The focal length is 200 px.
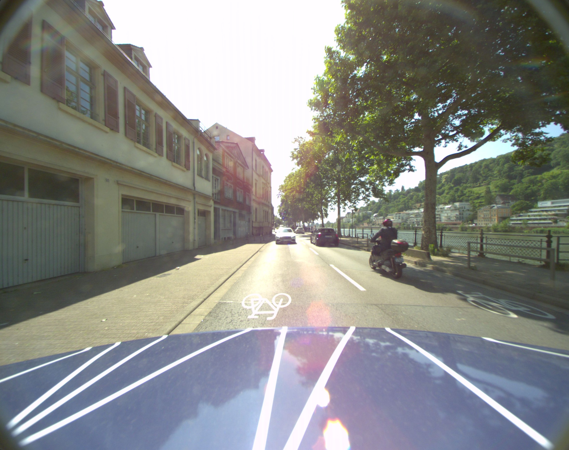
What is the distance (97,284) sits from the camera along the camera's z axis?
19.0 feet

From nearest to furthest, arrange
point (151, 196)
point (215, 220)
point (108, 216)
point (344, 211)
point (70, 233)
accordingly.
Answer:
point (70, 233)
point (108, 216)
point (151, 196)
point (215, 220)
point (344, 211)

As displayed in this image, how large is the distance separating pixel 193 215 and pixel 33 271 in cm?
808

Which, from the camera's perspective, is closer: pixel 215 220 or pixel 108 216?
pixel 108 216

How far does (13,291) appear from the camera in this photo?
4979 mm

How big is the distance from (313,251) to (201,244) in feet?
28.0

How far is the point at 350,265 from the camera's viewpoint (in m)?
8.32

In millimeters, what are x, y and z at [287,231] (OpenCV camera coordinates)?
(235, 473, 21181)

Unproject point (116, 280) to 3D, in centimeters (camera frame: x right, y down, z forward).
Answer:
(-533, 166, 630)

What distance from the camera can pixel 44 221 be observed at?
5.64m

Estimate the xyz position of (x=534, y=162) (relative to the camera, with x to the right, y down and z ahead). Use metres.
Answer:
(11.68, -3.03, 9.36)

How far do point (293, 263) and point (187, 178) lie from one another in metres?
8.87

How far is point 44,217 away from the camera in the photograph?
18.5 feet

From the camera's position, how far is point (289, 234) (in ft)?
61.7

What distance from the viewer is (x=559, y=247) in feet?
21.5

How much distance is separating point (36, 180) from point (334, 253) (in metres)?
11.9

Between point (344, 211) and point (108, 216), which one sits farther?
point (344, 211)

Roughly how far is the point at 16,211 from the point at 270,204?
38.3 metres

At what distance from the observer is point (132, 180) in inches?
323

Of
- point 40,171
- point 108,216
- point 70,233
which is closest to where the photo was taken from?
point 40,171

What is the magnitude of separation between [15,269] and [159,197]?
5493 millimetres

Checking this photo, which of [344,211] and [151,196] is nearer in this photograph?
[151,196]

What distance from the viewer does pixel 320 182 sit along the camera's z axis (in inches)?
904
